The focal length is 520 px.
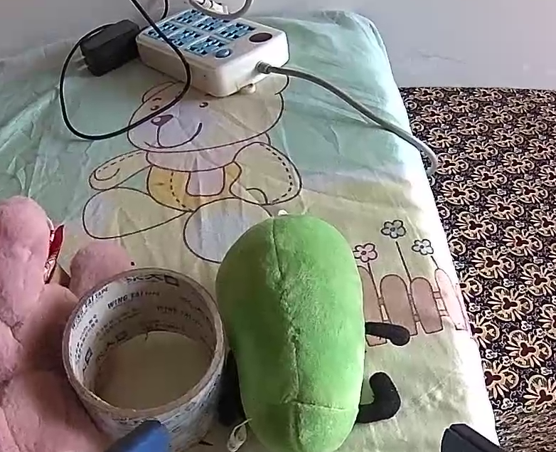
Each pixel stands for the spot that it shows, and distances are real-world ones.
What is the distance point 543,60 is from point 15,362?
723 millimetres

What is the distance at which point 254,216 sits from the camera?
37.5 cm

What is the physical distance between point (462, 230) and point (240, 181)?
244mm

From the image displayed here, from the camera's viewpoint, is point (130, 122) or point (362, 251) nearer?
point (362, 251)

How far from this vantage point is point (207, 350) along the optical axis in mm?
296

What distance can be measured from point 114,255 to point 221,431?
0.124m

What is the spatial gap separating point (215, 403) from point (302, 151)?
23.0 cm

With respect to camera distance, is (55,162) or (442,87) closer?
(55,162)

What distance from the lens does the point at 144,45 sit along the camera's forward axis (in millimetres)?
531

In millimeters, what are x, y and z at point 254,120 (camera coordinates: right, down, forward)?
(-21, -92, 457)

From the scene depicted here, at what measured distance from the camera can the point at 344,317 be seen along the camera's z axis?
0.248 metres

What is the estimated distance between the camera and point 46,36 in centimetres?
60.2

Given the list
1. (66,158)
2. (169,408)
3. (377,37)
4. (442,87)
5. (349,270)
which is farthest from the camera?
(442,87)

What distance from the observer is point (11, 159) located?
0.464 meters

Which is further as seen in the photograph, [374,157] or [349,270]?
[374,157]

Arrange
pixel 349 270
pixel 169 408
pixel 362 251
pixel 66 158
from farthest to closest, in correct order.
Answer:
pixel 66 158
pixel 362 251
pixel 349 270
pixel 169 408

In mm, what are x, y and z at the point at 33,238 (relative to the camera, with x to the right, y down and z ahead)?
(-132, 3, 265)

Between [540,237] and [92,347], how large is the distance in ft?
1.457

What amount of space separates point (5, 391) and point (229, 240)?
18.2cm

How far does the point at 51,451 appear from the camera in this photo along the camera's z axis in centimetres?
22.1

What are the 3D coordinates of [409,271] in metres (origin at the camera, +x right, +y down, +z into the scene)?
(0.083, 0.028, 0.330)

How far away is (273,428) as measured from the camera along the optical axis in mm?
220

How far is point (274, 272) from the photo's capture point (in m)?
0.250
